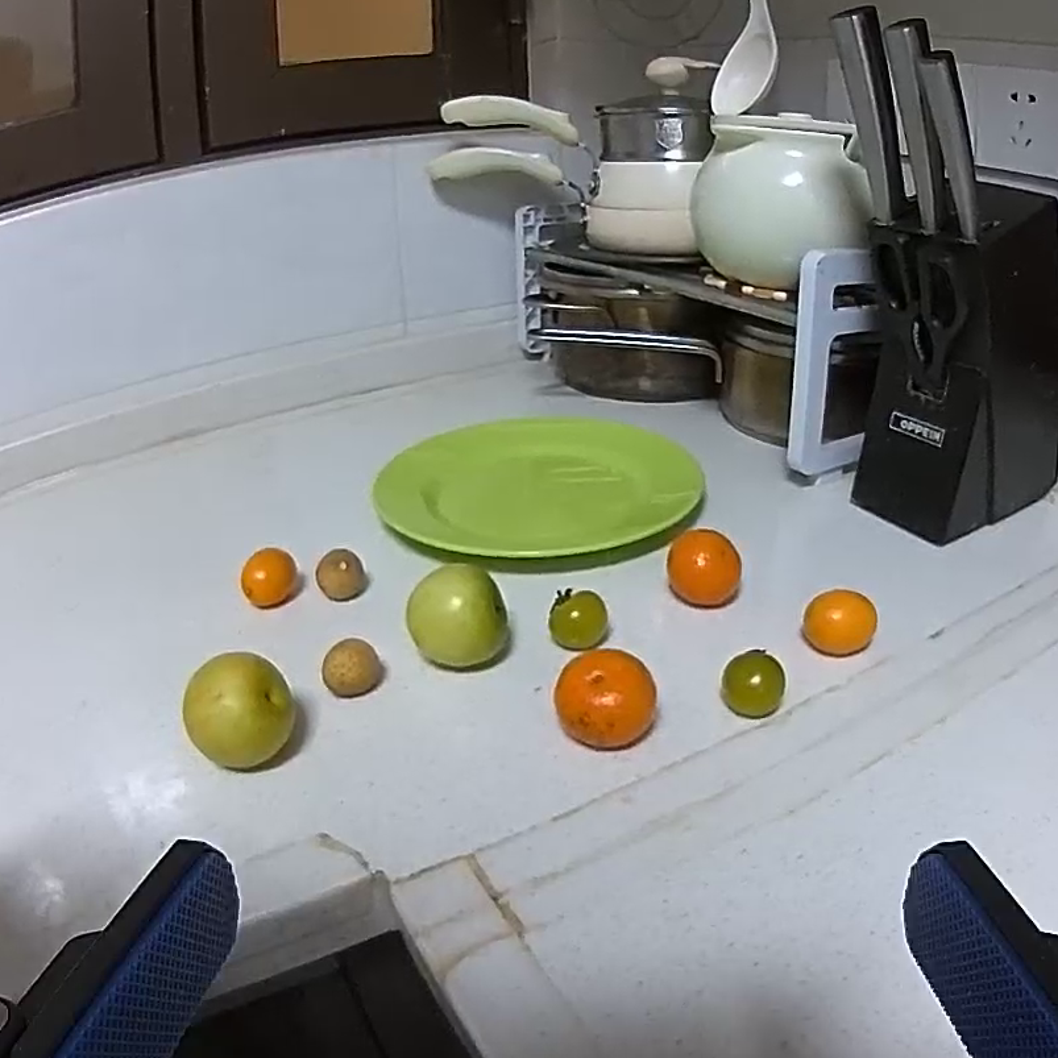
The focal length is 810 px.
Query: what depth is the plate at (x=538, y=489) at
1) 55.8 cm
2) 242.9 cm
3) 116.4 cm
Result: 1) 55.8 cm
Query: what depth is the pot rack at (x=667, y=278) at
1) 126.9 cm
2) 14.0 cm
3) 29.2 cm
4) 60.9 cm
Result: 4) 60.9 cm
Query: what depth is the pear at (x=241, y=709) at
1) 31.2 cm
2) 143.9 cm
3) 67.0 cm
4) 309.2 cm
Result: 1) 31.2 cm
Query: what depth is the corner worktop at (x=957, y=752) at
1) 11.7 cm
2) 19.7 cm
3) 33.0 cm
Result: 3) 33.0 cm
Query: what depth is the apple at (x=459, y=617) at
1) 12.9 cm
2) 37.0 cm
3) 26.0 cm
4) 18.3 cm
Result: 2) 37.0 cm
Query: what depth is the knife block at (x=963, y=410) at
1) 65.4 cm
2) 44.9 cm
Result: 2) 44.9 cm
